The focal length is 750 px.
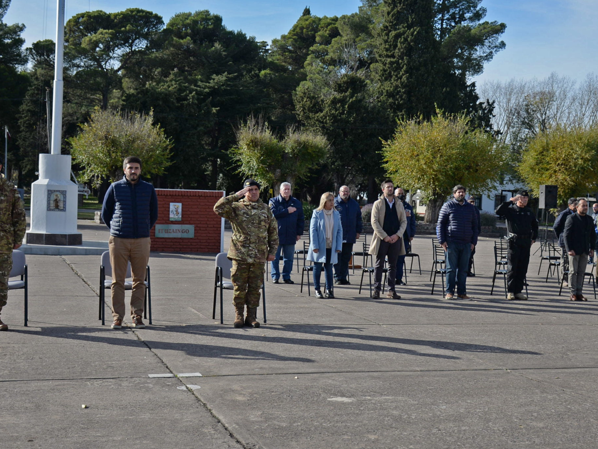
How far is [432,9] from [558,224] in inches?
1618

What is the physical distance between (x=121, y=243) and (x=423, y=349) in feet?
11.9

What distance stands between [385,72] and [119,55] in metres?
25.0

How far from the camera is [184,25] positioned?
200ft

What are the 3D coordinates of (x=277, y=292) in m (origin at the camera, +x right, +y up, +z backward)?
(-0.36, -1.16, -12.89)

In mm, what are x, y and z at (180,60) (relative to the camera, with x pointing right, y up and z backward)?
(-9142, 12679, -59048)

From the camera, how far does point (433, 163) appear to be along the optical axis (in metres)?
39.4

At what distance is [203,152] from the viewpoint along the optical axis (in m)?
53.2

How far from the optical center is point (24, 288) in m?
8.70

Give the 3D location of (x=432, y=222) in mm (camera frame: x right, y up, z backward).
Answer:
(7720, 125, -43266)

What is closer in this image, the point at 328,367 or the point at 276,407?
the point at 276,407

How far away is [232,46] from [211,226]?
40.3 metres

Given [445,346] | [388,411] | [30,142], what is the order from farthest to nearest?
[30,142], [445,346], [388,411]

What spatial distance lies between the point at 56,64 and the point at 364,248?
10.6 metres

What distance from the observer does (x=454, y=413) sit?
18.2 ft

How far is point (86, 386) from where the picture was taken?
19.9 feet

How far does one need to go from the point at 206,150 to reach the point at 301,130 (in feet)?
23.8

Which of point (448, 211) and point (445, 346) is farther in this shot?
point (448, 211)

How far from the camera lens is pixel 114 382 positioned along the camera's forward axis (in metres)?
6.20

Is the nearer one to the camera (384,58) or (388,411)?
(388,411)

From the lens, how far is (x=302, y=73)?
6451cm

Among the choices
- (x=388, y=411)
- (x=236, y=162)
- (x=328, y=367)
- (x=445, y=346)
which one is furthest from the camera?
(x=236, y=162)

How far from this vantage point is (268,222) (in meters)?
8.94
